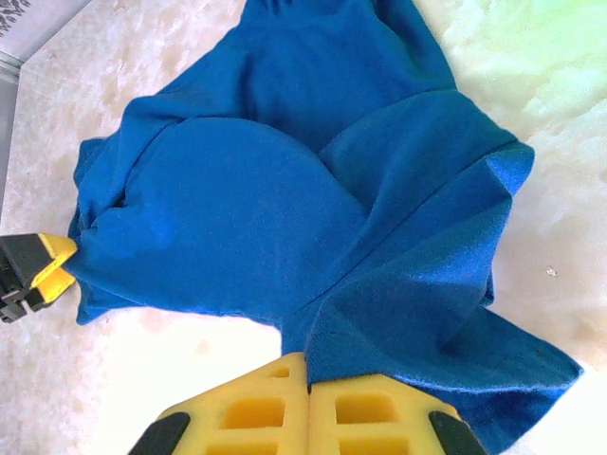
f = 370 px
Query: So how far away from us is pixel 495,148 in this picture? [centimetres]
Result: 20.6 centimetres
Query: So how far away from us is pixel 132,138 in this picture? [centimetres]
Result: 36.7 centimetres
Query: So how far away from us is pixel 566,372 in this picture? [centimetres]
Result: 17.4 centimetres
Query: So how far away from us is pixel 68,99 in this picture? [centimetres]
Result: 58.3 centimetres
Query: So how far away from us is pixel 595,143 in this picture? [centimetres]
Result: 19.5 centimetres
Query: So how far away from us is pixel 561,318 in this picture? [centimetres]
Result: 19.2 centimetres
